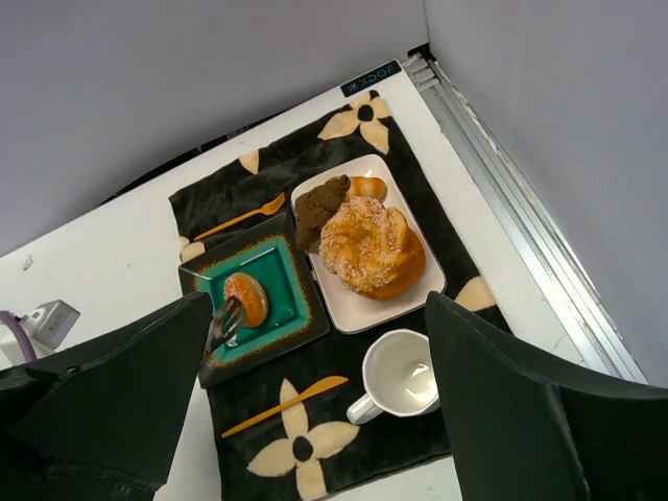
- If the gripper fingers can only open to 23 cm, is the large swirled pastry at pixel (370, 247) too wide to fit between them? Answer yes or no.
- no
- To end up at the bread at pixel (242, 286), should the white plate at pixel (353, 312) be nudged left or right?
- left
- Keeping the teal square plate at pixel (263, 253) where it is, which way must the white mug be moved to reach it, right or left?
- left
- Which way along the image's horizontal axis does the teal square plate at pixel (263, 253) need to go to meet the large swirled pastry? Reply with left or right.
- right
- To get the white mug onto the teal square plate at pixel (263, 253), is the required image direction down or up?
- up
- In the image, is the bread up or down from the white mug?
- up
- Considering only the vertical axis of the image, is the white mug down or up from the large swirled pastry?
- down
